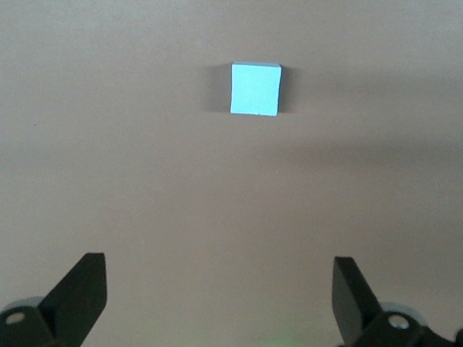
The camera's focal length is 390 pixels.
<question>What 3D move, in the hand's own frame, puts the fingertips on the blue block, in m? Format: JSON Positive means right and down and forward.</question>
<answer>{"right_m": 0.02, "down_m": -0.10, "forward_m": 0.32}</answer>
